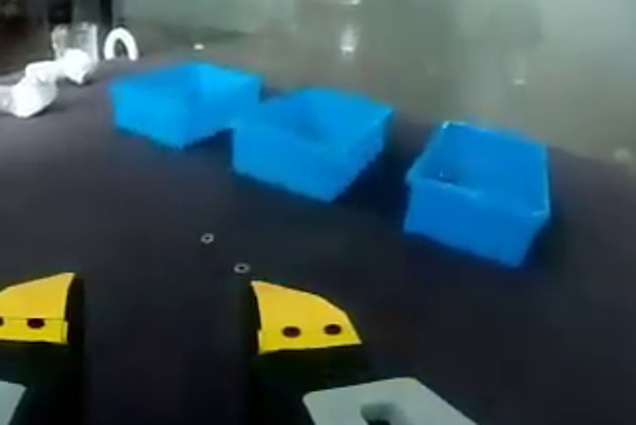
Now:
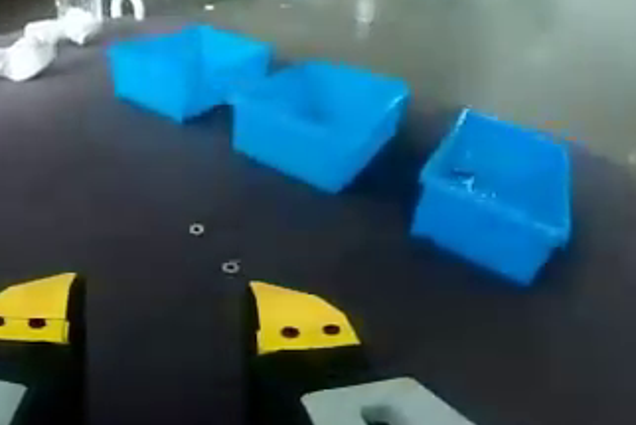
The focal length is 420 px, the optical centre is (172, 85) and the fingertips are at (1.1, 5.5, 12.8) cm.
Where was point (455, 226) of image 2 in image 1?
[443, 220]
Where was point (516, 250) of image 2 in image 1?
[502, 235]
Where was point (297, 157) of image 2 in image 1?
[292, 173]
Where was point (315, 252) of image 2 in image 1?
[314, 253]
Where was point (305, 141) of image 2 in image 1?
[299, 158]
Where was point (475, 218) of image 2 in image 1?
[461, 211]
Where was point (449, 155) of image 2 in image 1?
[433, 158]
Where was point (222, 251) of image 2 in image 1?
[229, 256]
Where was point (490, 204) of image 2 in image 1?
[474, 197]
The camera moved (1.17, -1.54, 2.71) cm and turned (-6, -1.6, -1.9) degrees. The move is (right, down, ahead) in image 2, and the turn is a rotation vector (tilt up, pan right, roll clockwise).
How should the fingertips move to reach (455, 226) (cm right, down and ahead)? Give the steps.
In image 1: (443, 220)
Lens distortion: large, but it mostly cancels out here
Corrected for the turn = (443, 220) rotated by (6, 1.6, 1.9) degrees = (448, 184)
Parallax in y = 184 - 226 = -42 px
Pixels from centre = 184 - 85 = 99 px
Depth = (focal length × move down - pixels from centre × move ahead) / parallax = (420 × (-1.54) - 99 × 2.71) / (-42) = (-646.8 - 268.29) / (-42) = -915.09 / (-42) = 21.8 cm
Right of the camera ≈ 18.5 cm
Down from the camera ≈ 9.2 cm
Offset = (right, down, depth) - fingertips = (18.5, 9.2, 21.8) - (1.1, 5.5, 12.8) = (17.4, 3.7, 9.0) cm
Would the fingertips close on that exact spot? no
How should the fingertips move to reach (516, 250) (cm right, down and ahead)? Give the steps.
In image 1: (502, 235)
Lens distortion: too large to triangulate
Estimated depth ≈ 18.8 cm
Right of the camera ≈ 22.3 cm
Down from the camera ≈ 10.7 cm
Offset = (right, down, depth) - fingertips = (22.3, 10.7, 18.8) - (1.1, 5.5, 12.8) = (21.2, 5.2, 6.0) cm
Would the fingertips close on that exact spot? no
